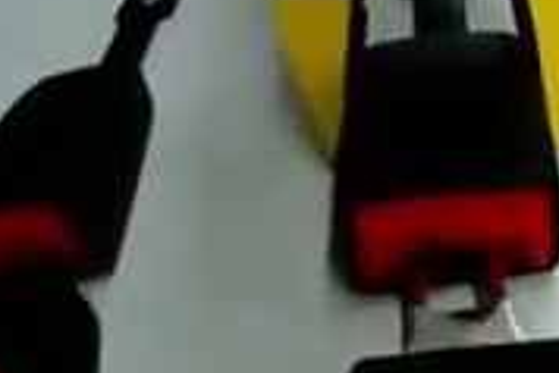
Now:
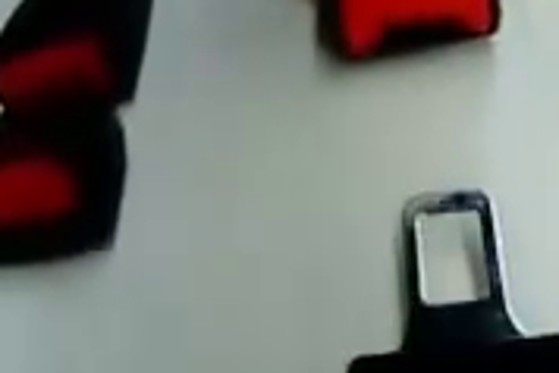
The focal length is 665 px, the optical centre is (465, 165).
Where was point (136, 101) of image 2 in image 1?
[117, 271]
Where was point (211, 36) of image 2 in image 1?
[210, 194]
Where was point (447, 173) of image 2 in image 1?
out of view
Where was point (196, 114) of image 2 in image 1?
[182, 306]
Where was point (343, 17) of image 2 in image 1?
[360, 223]
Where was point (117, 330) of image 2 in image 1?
out of view
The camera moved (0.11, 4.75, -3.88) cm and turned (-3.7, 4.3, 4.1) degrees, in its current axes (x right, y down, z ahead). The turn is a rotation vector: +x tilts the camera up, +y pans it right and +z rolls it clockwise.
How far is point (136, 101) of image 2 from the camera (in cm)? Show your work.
In image 1: (117, 271)
Lens distortion: too large to triangulate
Depth ≈ 19.7 cm
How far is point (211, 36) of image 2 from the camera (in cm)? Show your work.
In image 1: (210, 194)
Lens distortion: too large to triangulate
Depth ≈ 21.5 cm
